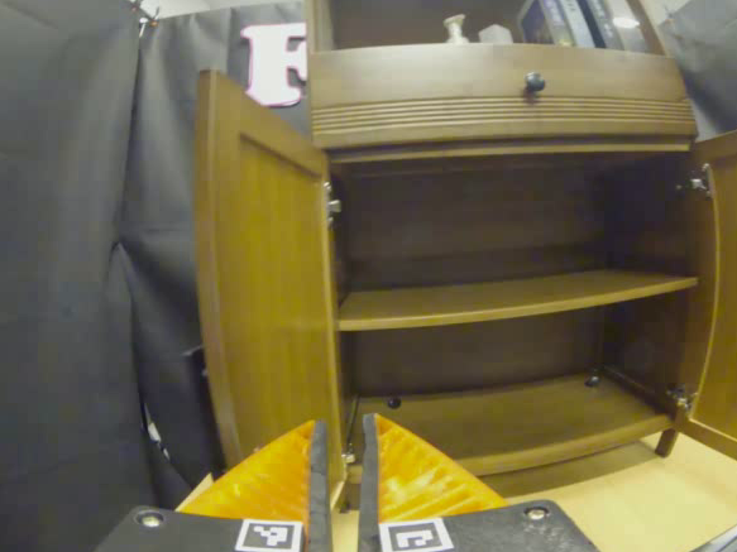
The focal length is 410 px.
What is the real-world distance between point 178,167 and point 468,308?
0.88 metres

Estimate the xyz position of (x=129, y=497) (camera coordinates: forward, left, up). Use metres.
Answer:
(0.765, 0.583, -0.686)

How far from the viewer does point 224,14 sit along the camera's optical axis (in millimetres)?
1010

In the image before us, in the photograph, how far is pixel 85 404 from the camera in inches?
28.52

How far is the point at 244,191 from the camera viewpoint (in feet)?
0.81

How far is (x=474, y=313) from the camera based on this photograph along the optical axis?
501 mm

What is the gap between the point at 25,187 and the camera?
2.015 ft

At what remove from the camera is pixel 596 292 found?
1.793 ft

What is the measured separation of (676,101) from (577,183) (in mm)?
383

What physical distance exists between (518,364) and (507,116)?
66.5 cm

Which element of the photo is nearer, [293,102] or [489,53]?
[489,53]

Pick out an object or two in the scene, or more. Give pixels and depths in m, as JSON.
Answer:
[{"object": "small vase", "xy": [455, 29], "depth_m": 0.691}, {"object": "wooden shoe cabinet", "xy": [506, 123], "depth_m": 0.470}]

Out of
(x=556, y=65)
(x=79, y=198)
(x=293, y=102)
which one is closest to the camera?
(x=556, y=65)

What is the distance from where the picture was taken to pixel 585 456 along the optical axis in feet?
2.02

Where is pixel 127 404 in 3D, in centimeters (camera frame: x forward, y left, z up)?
(85.5, 59.5, -40.0)

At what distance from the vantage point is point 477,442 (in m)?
0.66

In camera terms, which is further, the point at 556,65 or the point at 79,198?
the point at 79,198

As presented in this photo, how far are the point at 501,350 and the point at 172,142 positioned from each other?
3.474 feet
